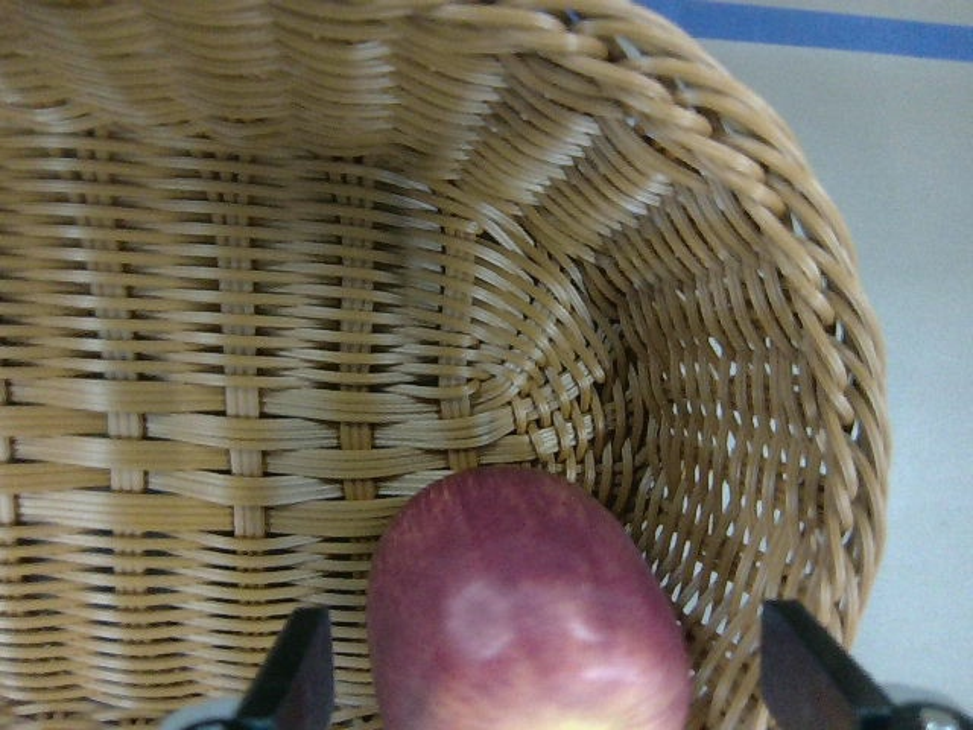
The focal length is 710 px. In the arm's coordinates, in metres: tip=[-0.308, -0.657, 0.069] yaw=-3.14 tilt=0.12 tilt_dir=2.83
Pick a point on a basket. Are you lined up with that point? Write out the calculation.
Basket: at (339, 254)
Spot straight below the gripper: (541, 619)
Offset right in the image ≈ -0.045 m
Offset up in the image ≈ 0.084 m
Image right, in the arm's axes = (cos(yaw), sin(yaw)) = (cos(-3.14), sin(-3.14)) = (-1.000, -0.002)
Image up, in the arm's axes = (-sin(yaw), cos(yaw)) = (0.002, -1.000)
Move = offset right × image right + offset up × image up = -0.045 × (-1.000, -0.002) + 0.084 × (0.002, -1.000) = (0.045, -0.084) m
Goal = tip + move = (-0.308, -0.657) + (0.045, -0.084) = (-0.263, -0.741) m
Length of the move = √(0.045² + (-0.084)²) = 0.095 m
Lined up (within 0.02 m)? 0.095 ≥ 0.02, so no
